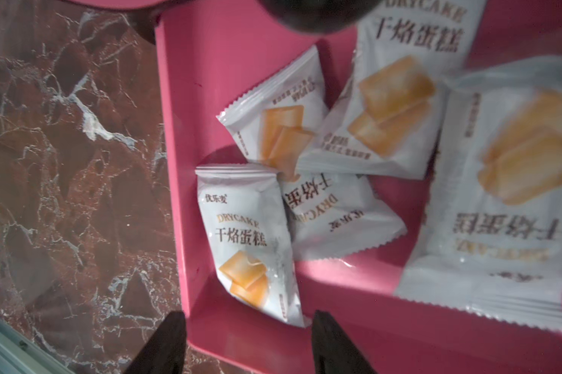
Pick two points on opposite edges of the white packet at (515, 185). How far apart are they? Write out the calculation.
True size ≈ 8.2 cm
Opposite edges: (483, 315), (547, 57)
Size in the image = √((547 - 483)² + (315 - 57)²) = 266 px
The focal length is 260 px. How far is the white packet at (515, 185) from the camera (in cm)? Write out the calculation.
Depth = focal length · true size / size in the image = 260 · 8.2 / 266 = 8.0 cm
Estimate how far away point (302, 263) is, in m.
0.142
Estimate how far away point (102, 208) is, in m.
0.226
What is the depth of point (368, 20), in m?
0.091
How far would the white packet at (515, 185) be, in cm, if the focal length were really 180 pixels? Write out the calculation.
Depth = focal length · true size / size in the image = 180 · 8.2 / 266 = 5.5 cm
